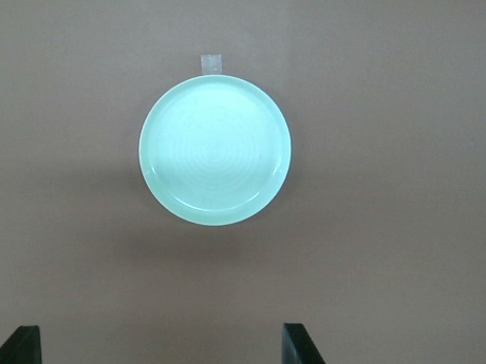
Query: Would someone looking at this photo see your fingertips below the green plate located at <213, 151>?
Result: Yes.
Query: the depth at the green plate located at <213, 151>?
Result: About 51.2 centimeters.
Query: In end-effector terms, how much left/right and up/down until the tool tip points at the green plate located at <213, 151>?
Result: Right: 4.2 centimeters, up: 6.7 centimeters.
